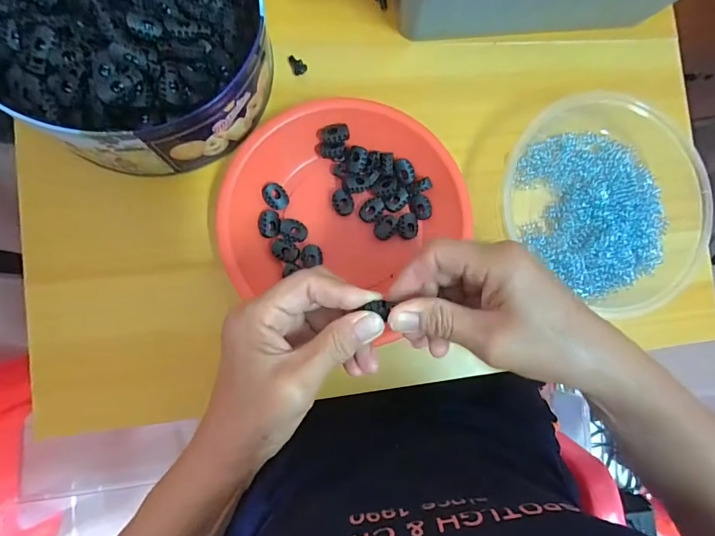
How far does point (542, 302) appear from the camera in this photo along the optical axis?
208mm

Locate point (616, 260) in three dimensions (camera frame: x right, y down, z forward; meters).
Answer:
(0.230, -0.007, 0.345)

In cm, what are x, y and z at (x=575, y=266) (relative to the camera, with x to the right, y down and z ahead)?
(19.3, -0.1, 34.7)

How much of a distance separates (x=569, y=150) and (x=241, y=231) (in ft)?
0.97

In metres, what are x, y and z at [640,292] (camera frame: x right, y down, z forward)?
(0.244, 0.022, 0.333)

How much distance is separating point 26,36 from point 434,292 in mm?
319

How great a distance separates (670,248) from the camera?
346mm

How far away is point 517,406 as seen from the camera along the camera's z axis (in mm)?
408

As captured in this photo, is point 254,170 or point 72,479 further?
point 72,479

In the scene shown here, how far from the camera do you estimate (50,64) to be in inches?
11.33

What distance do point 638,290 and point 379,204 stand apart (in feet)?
0.78

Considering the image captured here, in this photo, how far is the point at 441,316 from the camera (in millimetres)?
229

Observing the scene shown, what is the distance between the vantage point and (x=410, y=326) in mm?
234

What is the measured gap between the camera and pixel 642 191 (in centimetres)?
35.5

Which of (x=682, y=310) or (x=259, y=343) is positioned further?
(x=682, y=310)

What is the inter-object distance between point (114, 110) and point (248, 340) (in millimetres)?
188

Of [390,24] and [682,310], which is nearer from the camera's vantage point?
[390,24]

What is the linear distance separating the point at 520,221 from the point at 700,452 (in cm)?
20.9

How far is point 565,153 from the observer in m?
0.36

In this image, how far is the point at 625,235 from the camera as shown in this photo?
0.34 metres

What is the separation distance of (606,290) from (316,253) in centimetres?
25.7

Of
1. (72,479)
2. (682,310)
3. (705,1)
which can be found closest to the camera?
(682,310)

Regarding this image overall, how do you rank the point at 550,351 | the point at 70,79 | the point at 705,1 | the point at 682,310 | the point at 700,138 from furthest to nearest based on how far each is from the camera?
the point at 700,138, the point at 705,1, the point at 682,310, the point at 70,79, the point at 550,351
